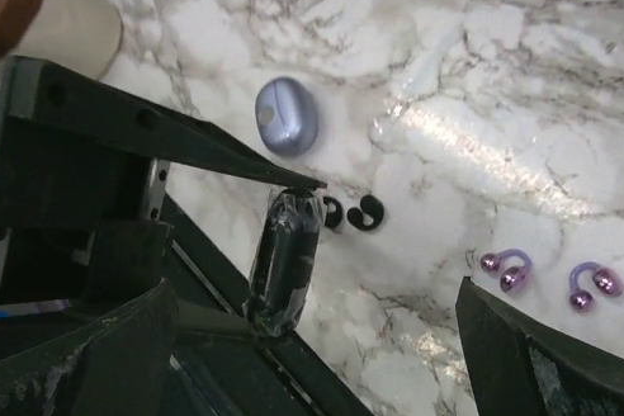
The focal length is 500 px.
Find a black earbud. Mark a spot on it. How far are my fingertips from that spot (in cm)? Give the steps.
Where the fingertips would meet: at (315, 294), depth ~ 14.9 cm
Black earbud: at (373, 209), depth ~ 34.9 cm
Forward = object depth - fingertip depth = 34.9 - 14.9 = 20.0 cm
Right of the fingertips ~ 3.2 cm
Down from the fingertips ~ -3.3 cm
Total distance = sqrt(forward**2 + right**2 + down**2) = sqrt(20.0**2 + 3.2**2 + (-3.3)**2) = 20.5 cm
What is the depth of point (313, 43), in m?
0.406
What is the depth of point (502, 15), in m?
0.332
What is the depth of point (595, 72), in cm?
29.8
